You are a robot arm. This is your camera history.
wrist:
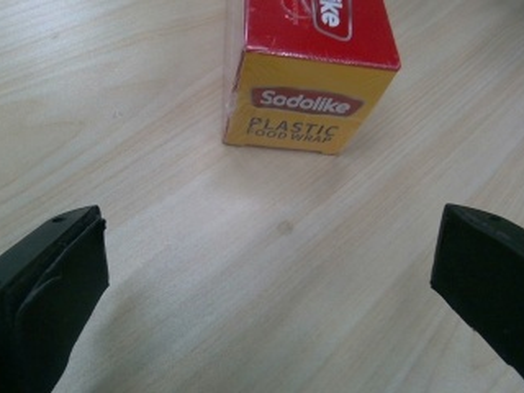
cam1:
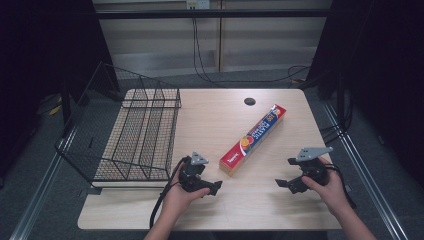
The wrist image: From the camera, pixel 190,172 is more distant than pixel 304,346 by 2.0 cm.
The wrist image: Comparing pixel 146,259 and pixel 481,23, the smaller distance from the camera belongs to pixel 146,259.
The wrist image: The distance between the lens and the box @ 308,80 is 12.1 cm.
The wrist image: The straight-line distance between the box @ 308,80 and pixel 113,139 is 8.1 cm.
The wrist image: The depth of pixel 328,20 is 12.3 cm.
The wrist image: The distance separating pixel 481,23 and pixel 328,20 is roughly 16.8 cm.
